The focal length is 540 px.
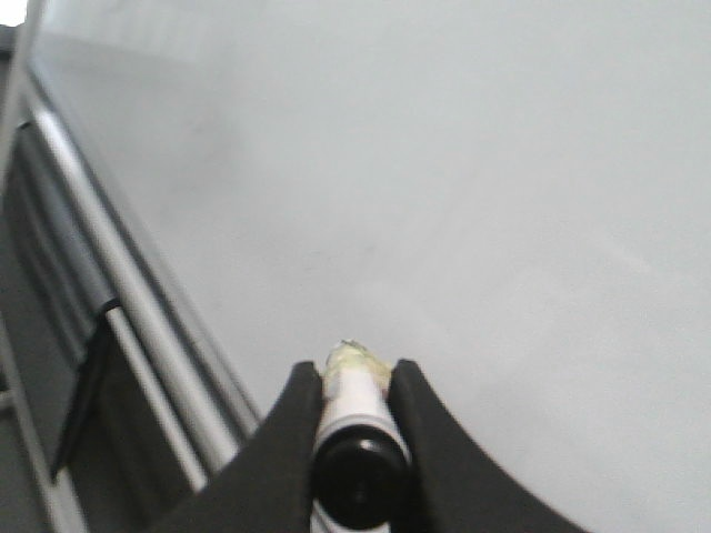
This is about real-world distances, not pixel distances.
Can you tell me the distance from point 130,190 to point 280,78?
0.805 feet

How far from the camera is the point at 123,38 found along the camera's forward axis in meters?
0.535

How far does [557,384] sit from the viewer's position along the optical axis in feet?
0.789

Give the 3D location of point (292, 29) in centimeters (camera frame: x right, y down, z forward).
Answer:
(-4.3, -14.6, 35.5)

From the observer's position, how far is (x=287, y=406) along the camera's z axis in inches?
3.58

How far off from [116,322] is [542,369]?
0.470 metres

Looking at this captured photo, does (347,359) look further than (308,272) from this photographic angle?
No

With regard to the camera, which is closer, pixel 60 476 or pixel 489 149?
pixel 489 149

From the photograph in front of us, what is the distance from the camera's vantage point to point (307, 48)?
0.346m

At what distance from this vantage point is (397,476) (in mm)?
78

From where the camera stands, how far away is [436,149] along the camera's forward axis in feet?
0.914

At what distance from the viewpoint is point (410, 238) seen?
29.2 centimetres

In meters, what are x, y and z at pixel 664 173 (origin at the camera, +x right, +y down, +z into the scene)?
(0.115, -0.031, 0.207)

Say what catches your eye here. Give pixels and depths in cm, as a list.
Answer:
- whiteboard (467,167): 26.6 cm
- marker (356,416): 8.5 cm

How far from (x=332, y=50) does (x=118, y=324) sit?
389mm

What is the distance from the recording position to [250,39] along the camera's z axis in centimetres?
38.8

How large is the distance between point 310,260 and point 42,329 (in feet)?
1.752

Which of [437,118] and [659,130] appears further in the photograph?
[437,118]
